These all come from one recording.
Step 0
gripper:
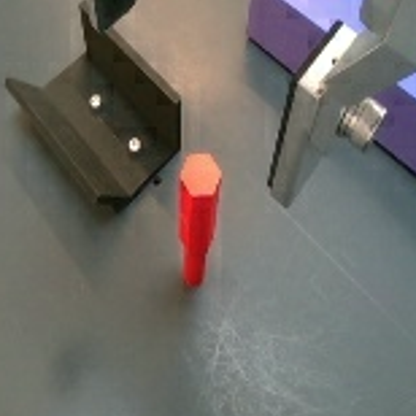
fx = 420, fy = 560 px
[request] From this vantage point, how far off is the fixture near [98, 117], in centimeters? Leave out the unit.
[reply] 35.3
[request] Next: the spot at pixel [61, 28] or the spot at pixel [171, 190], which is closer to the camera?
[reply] spot at pixel [171, 190]
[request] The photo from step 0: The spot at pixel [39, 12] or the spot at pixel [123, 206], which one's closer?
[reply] spot at pixel [123, 206]
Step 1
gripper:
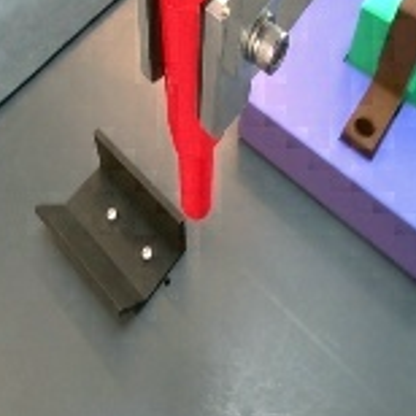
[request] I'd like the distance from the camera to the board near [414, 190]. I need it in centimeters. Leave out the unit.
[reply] 39.1
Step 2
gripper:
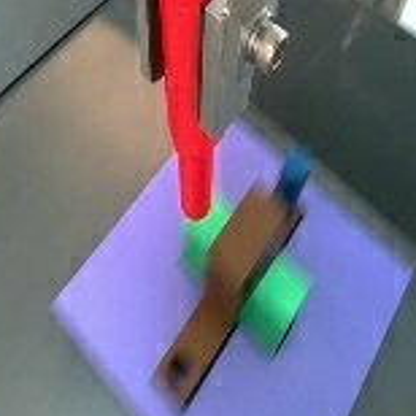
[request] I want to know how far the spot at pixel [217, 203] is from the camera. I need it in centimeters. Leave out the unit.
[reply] 35.2
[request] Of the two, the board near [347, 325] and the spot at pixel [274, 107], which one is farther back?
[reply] spot at pixel [274, 107]
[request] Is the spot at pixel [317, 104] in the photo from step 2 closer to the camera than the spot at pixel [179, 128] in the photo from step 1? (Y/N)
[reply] N
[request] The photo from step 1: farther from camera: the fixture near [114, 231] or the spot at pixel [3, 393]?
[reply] fixture near [114, 231]
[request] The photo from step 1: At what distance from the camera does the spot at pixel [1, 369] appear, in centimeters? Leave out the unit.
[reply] 37.1
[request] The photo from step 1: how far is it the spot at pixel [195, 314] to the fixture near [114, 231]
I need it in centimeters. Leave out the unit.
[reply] 10.3
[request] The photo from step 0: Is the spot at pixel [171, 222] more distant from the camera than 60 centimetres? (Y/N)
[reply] N
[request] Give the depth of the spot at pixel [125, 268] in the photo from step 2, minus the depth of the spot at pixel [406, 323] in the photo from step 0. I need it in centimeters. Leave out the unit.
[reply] 7.0
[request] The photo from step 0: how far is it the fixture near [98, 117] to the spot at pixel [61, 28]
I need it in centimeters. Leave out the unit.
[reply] 10.3
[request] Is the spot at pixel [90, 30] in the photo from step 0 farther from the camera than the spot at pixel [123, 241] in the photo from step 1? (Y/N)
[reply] N
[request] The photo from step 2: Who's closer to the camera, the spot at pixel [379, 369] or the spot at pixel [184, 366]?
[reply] spot at pixel [184, 366]
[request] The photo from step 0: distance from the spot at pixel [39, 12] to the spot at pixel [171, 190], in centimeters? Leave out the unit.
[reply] 21.0
